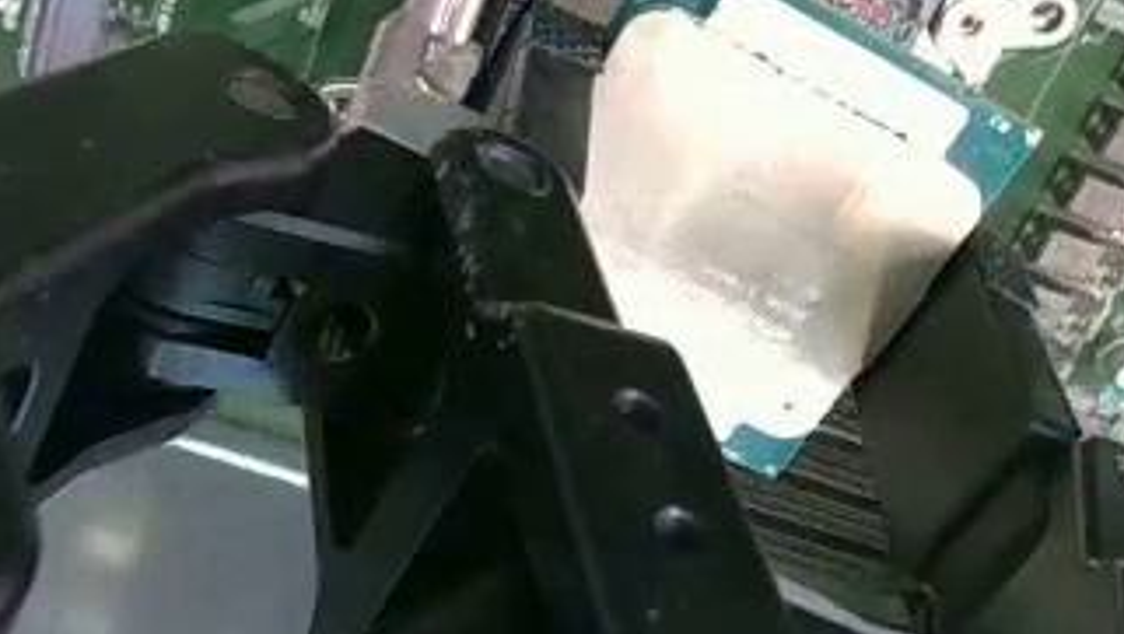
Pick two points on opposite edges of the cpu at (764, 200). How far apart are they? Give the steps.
True size ≈ 4.4 cm
Edges: (600, 69), (907, 315)
Size in pixels = √((907 − 600)² + (315 − 69)²) = 393 px
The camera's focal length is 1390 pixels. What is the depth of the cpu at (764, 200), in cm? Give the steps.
Distance from the camera = focal length × true size / size in pixels = 1390 × 4.4 / 393 = 15.6 cm
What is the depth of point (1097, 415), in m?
0.25
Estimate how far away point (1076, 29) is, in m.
0.21
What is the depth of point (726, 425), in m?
0.16
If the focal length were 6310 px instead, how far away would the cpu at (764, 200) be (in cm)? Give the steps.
Distance from the camera = focal length × true size / size in pixels = 6310 × 4.4 / 393 = 70.6 cm
